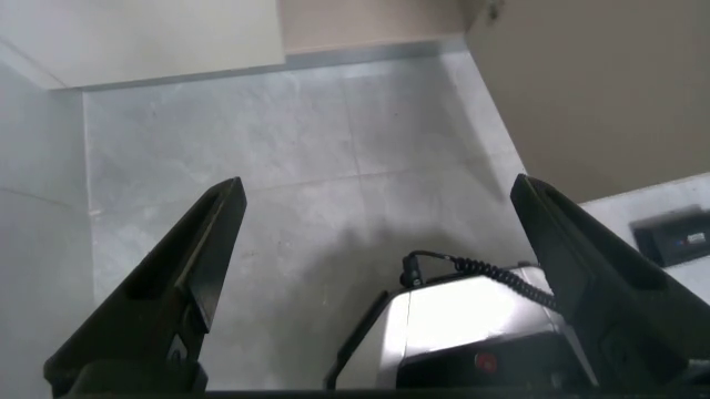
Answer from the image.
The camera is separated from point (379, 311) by 51.6 cm.
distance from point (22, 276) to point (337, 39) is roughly 62.8 cm
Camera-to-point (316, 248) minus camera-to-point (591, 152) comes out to 20.2 cm.
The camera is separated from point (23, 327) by 50.7 cm.
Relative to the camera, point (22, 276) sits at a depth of 52.0 cm.
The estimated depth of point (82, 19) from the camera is 50.4 cm.
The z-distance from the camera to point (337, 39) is 67.2 cm.
